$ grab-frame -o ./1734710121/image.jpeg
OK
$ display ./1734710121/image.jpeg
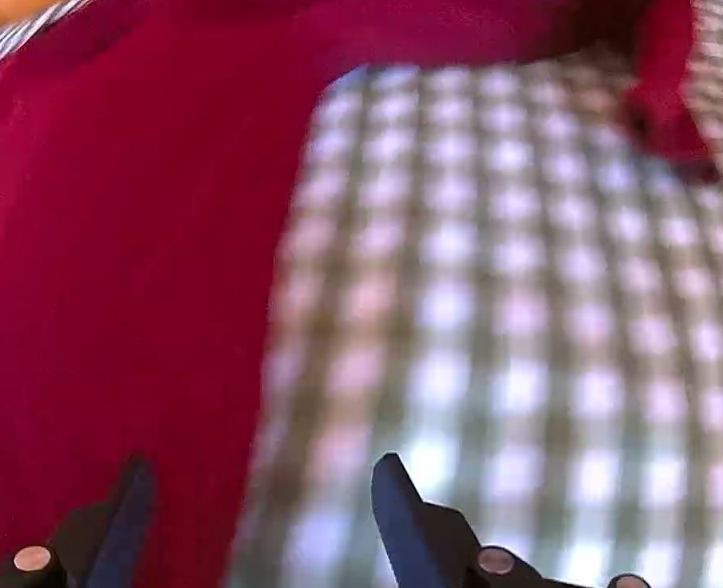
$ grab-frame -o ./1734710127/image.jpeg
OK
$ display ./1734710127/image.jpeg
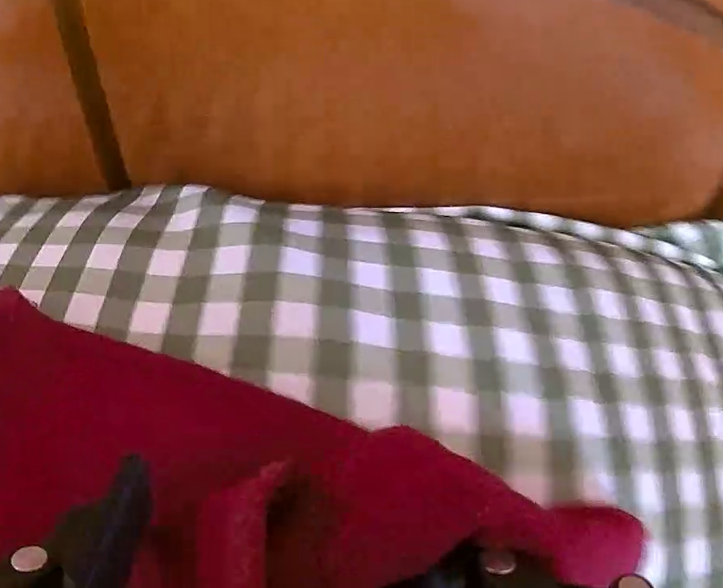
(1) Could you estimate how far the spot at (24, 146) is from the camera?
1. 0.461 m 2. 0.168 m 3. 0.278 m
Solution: 3.
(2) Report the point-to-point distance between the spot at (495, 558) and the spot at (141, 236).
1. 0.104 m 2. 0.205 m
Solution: 2.
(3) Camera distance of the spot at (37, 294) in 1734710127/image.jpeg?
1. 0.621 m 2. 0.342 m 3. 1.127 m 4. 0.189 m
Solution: 4.
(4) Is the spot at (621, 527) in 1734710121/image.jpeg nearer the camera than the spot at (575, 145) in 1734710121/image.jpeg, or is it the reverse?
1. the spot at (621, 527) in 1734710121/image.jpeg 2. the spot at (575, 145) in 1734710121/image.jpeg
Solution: 1.
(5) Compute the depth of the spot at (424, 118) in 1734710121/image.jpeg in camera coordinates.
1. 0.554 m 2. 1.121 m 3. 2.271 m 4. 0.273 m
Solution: 4.
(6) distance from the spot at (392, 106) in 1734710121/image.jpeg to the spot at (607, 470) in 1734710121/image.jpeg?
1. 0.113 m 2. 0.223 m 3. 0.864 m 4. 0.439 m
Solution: 2.
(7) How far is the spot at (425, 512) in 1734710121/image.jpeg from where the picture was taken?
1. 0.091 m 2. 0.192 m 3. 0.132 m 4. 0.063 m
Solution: 1.
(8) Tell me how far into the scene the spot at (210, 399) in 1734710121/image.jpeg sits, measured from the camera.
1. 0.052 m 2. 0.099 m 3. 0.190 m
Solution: 3.
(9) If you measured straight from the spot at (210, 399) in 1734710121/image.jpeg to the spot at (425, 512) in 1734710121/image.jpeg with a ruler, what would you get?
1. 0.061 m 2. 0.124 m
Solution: 2.
